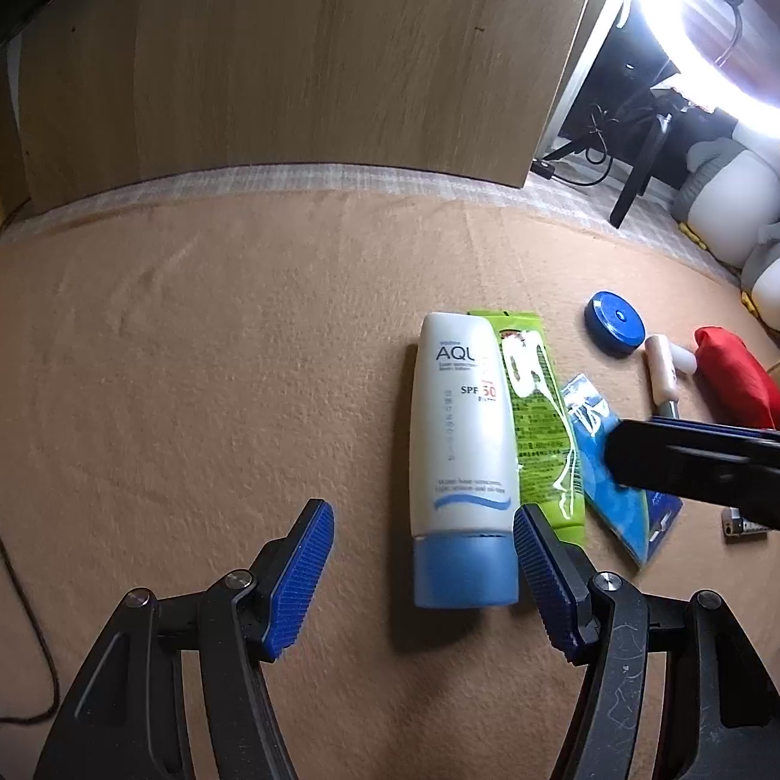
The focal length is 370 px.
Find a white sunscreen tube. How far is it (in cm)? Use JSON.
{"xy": [463, 456], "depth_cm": 14.9}
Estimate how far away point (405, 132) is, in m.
0.259
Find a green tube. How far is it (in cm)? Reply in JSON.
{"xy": [549, 470], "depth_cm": 16.7}
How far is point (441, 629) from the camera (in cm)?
14.1
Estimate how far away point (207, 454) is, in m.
0.151
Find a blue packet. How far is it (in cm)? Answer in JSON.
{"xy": [639, 518], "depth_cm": 17.5}
